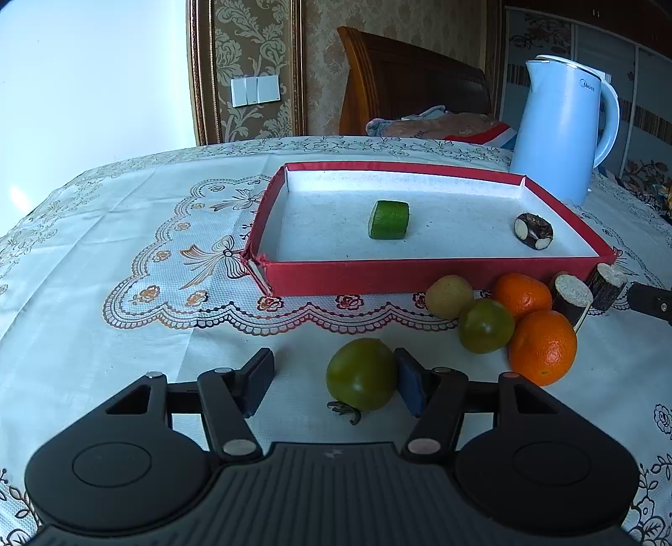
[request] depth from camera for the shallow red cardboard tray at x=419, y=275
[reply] Approximately 19.9 cm.
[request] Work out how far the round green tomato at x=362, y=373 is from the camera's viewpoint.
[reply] Approximately 13.4 cm.
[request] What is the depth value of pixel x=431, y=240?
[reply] Approximately 27.3 cm.
